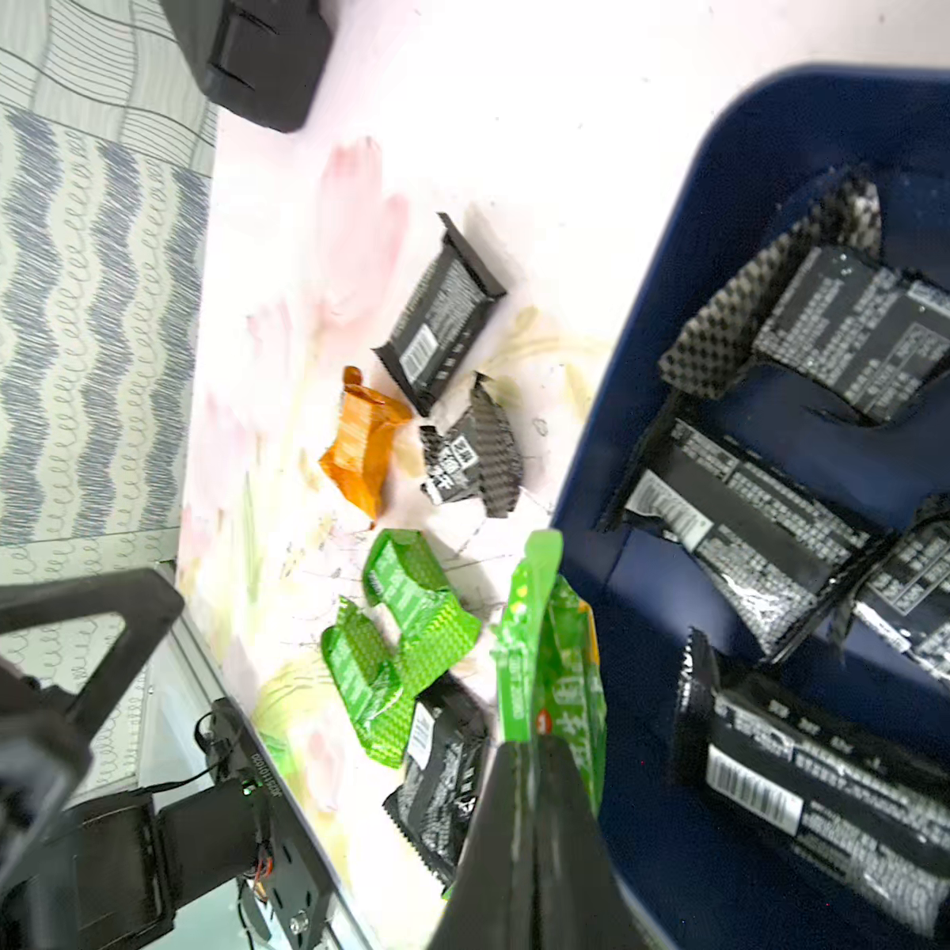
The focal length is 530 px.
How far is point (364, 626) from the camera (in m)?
0.32
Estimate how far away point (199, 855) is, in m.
0.08
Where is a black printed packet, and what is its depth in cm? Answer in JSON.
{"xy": [431, 809], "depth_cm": 25.8}
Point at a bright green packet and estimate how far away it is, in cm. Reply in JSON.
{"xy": [404, 575], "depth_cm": 27.2}
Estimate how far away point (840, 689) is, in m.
0.16
